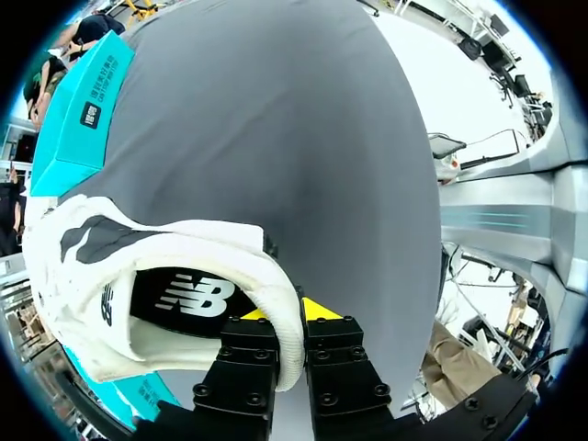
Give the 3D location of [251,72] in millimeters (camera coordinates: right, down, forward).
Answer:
(-71, -264, 252)

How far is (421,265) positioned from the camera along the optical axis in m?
0.288

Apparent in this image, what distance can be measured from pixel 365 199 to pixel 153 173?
34.5cm

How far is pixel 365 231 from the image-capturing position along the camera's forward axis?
279 millimetres

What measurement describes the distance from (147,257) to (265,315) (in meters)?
0.066

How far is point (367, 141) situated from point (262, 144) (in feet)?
0.536

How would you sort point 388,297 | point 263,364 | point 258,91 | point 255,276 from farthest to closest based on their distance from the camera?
1. point 388,297
2. point 258,91
3. point 255,276
4. point 263,364

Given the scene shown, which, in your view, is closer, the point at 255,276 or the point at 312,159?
the point at 255,276

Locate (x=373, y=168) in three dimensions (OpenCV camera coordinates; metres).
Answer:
(0.125, -0.088, 0.273)

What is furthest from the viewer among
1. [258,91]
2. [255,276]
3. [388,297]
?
[388,297]

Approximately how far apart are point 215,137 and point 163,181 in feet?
0.366

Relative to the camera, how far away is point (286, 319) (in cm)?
8.3

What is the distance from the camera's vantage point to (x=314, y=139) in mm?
266

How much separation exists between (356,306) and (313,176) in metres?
0.216

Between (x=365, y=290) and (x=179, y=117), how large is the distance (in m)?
0.425

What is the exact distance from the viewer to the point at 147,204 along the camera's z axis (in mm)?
259

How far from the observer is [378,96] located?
0.265 m

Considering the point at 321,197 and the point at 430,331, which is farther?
the point at 430,331

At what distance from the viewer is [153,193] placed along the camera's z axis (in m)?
0.259

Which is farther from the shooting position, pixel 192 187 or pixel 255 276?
pixel 192 187

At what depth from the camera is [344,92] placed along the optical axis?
0.262 meters

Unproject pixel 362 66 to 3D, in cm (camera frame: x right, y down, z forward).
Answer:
(13.3, -30.3, 26.0)

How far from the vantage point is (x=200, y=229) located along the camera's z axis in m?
0.122
